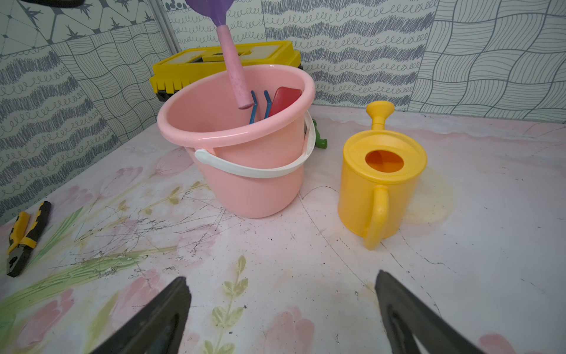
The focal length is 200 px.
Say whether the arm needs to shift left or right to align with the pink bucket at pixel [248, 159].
left
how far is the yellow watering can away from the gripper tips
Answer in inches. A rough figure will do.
approx. 9 in
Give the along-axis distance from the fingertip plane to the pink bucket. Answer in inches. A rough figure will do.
approx. 6 in
